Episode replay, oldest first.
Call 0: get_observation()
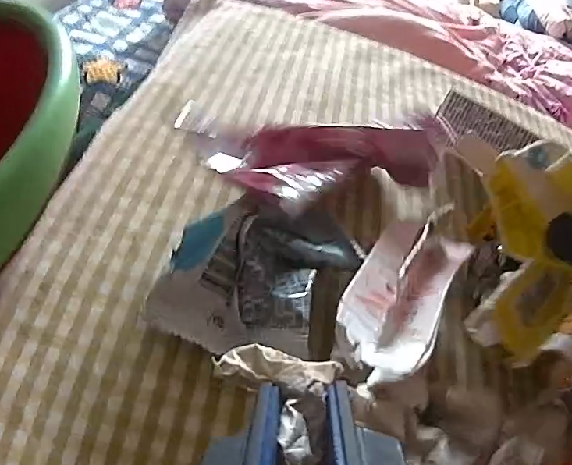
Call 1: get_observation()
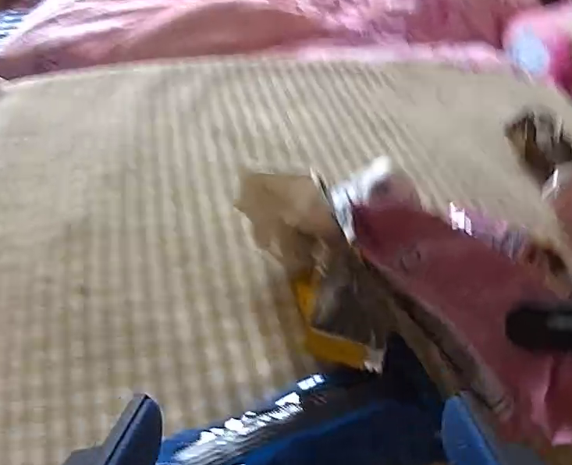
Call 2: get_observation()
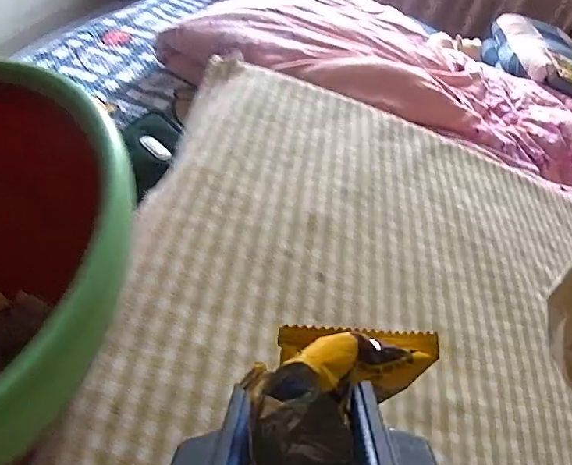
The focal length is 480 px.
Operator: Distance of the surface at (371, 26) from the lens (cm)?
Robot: approximately 119 cm
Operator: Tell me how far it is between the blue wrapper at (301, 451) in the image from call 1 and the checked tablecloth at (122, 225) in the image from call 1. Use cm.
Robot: approximately 16 cm
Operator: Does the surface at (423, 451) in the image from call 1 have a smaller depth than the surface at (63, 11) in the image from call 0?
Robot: yes
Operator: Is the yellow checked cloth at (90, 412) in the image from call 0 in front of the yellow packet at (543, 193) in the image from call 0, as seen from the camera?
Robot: yes
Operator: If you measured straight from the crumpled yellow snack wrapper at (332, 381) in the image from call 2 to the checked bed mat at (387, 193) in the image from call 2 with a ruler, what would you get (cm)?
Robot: approximately 25 cm
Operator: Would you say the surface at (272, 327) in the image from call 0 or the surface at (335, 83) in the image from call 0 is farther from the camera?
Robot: the surface at (335, 83) in the image from call 0
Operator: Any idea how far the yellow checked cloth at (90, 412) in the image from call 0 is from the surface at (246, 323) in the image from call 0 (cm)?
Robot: approximately 7 cm
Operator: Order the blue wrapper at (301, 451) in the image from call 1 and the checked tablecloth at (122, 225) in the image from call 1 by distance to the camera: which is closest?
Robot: the blue wrapper
